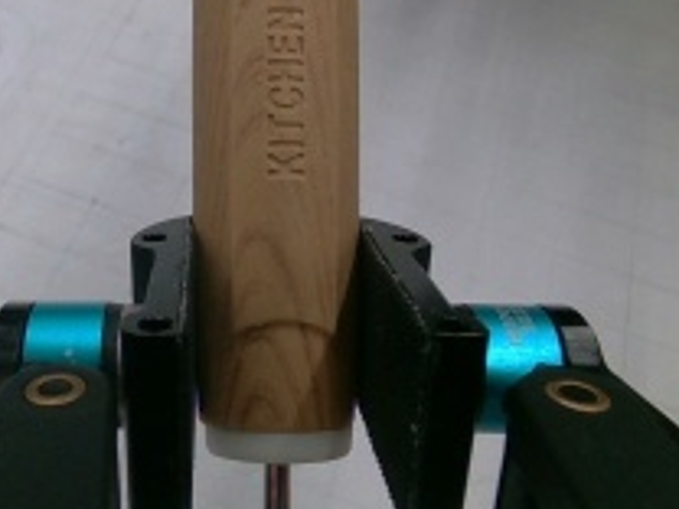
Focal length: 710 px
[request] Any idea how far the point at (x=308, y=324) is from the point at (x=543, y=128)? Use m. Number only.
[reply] 0.211
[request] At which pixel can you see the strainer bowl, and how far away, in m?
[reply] Not found
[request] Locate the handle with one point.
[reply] (x=275, y=99)
